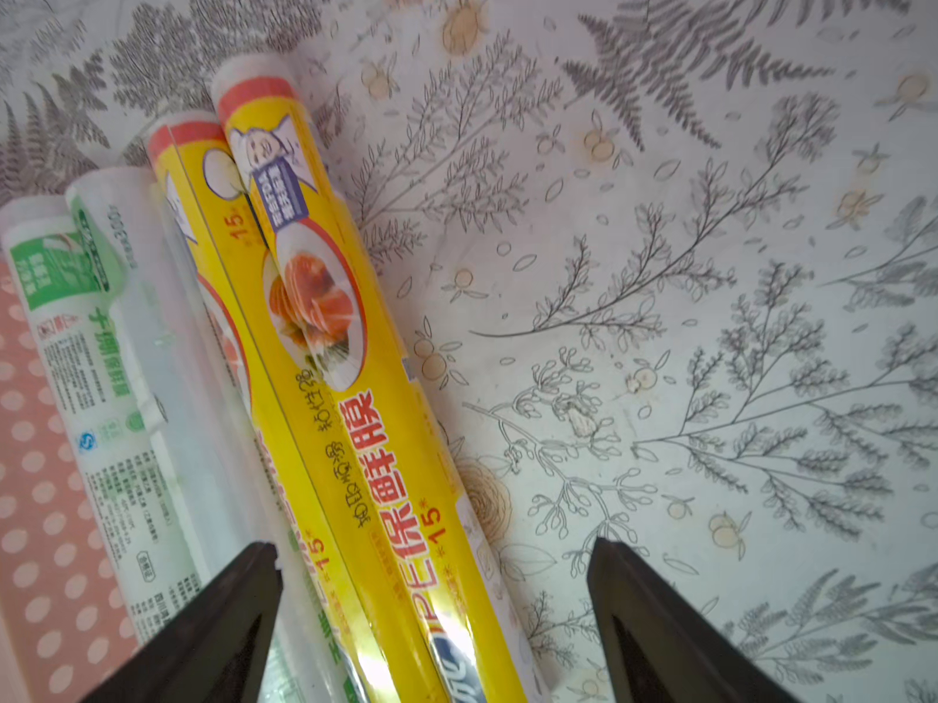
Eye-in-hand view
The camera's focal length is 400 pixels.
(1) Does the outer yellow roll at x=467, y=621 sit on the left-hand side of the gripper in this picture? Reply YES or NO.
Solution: NO
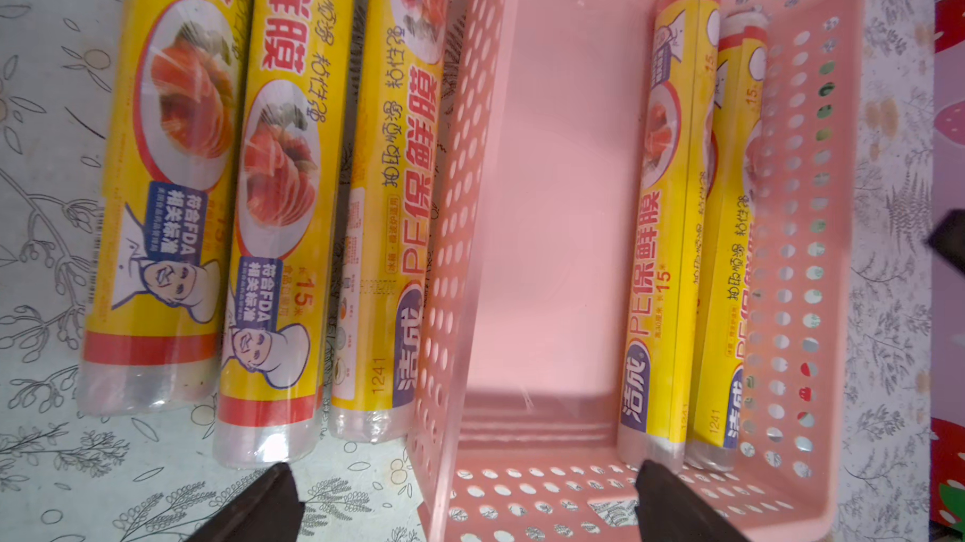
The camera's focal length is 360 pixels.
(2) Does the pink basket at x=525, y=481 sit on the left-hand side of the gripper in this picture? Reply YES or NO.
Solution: NO
